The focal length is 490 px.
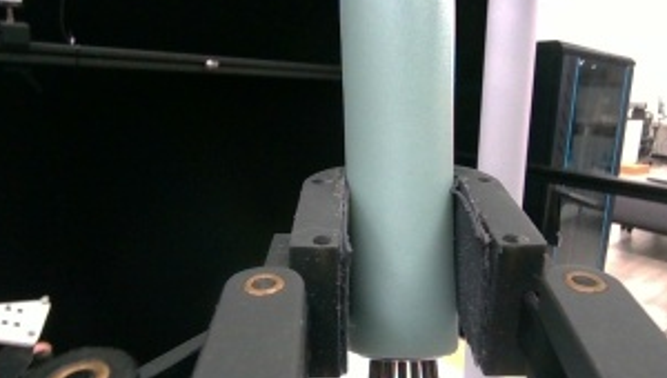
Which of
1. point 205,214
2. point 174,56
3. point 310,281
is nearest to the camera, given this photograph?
point 310,281

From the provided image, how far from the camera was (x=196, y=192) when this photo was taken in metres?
1.261

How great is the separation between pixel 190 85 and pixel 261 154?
26.1 cm

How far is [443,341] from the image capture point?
0.095 m

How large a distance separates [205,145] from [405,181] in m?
1.204

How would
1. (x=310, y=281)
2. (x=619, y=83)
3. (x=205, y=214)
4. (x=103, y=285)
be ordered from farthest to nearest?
(x=619, y=83) → (x=205, y=214) → (x=103, y=285) → (x=310, y=281)

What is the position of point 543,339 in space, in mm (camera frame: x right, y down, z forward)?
(31, 22, 69)

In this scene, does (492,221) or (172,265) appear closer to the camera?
(492,221)

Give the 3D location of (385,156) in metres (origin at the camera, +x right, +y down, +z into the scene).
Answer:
(0.010, -0.006, 0.095)

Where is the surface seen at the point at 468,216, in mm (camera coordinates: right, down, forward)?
(25, 5, 87)

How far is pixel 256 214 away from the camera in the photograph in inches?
54.09

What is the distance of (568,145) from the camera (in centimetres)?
146.8

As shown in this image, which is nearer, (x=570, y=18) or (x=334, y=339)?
(x=334, y=339)

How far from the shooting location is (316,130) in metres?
1.435

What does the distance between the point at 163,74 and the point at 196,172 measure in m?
0.249

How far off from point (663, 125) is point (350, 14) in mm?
5052

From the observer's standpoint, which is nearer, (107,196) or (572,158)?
(107,196)

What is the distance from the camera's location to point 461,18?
1360 millimetres

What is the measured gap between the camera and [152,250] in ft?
4.026

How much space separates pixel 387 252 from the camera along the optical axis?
0.095 meters

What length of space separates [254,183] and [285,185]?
0.101 meters

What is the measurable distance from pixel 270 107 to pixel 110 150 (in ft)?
1.352

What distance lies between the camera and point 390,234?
0.311 ft
